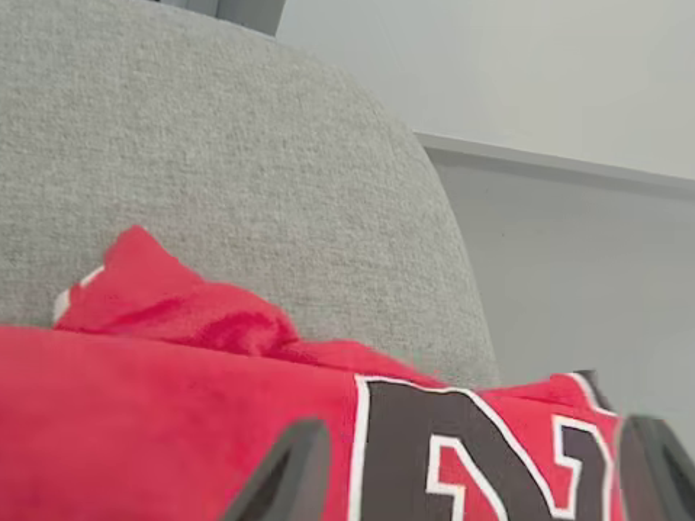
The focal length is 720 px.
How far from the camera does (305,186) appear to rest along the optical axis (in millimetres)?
319

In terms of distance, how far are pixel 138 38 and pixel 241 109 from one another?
0.047m

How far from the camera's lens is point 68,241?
0.266 meters

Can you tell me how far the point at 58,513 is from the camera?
0.557ft

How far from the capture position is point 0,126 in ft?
0.933

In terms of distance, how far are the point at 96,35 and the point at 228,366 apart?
0.161 meters

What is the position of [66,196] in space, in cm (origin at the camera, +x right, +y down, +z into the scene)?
(-9.9, -2.2, 27.7)

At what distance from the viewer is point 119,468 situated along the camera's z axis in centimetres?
18.0

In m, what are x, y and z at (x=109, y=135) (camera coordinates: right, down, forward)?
(-0.091, -0.048, 0.303)

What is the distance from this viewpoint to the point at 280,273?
0.290 meters

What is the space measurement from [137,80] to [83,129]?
0.030m

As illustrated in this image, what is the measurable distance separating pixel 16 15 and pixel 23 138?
0.157ft

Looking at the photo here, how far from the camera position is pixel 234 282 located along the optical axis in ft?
0.920

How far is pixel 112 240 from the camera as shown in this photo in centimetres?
27.2

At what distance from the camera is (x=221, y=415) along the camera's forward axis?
201 mm

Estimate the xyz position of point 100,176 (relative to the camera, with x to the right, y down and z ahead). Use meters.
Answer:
(-0.090, -0.031, 0.288)
